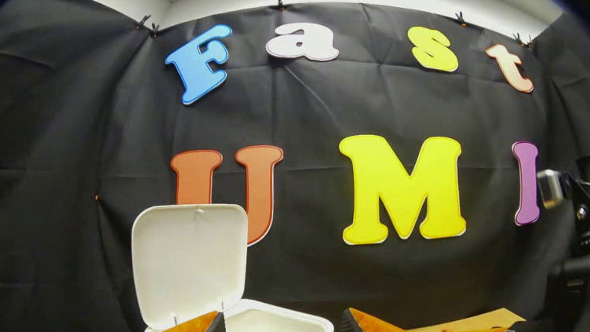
Comparing how far the point at (463, 75) and the point at (391, 241) are from the camera, the farther is the point at (463, 75).
The point at (85, 195) appears at a camera distance of 21.1 inches.
The depth of the point at (122, 65) exceeds that of the point at (214, 239) by 14.9 inches.
The range from the camera to the point at (147, 321) is 8.1 inches.
The point at (158, 186) has a depth from the camera of 23.9 inches.
